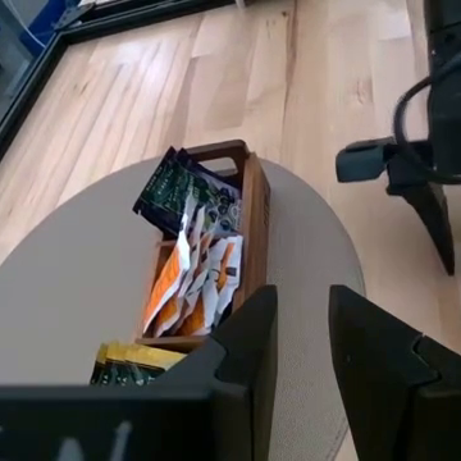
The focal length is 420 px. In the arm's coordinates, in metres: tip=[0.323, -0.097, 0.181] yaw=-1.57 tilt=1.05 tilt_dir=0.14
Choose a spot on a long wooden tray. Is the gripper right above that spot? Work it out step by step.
Long wooden tray: pixel (254, 192)
Going straight down, the gripper lands at: (357, 453)
Gap right in the picture: about -0.054 m
Gap up in the picture: about 0.180 m
Picture right, in the arm's axes = (cos(yaw), sin(yaw)) = (cos(-1.57), sin(-1.57)) = (0.001, -1.000)
Picture up, in the arm's axes = (-sin(yaw), cos(yaw)) = (1.000, 0.001)
Move = gap right * picture right + gap up * picture up = -0.054 * (0.001, -1.000) + 0.180 * (1.000, 0.001) = (0.180, 0.054) m
Goal = tip + move = (0.323, -0.097) + (0.180, 0.054) = (0.503, -0.043) m
Distance to move = sqrt(0.180^2 + 0.054^2) = 0.188 m
Lined up (within 0.02 m)? 0.188 >= 0.02, so no
